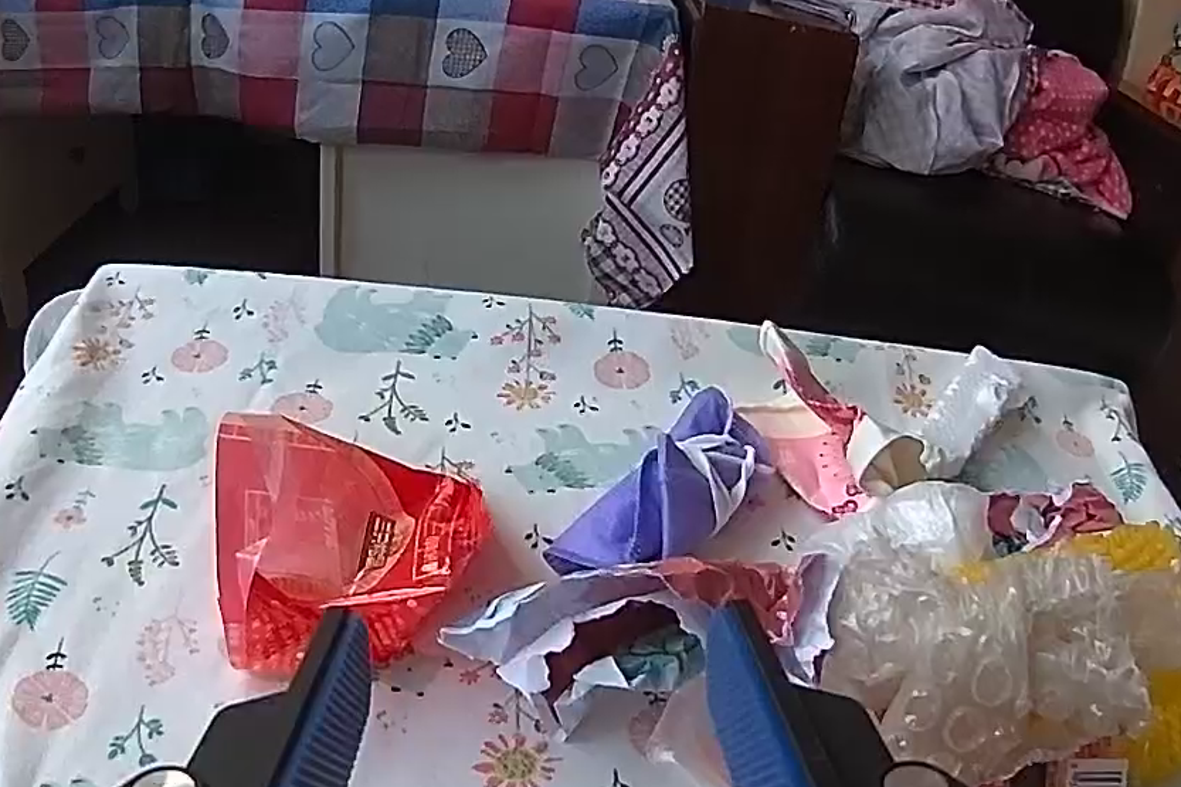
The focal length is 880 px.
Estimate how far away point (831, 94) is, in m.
0.897
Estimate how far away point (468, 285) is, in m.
1.141
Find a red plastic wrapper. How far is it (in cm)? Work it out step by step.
Pixel: (325, 522)
Edges: (216, 543), (481, 543)
Apparent size = 481 − 216 = 265 px
Physical size ≈ 8.0 cm
Depth = focal length × physical size ÷ apparent size = 880 × 8.0 ÷ 265 = 26.6 cm
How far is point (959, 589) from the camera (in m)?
0.184
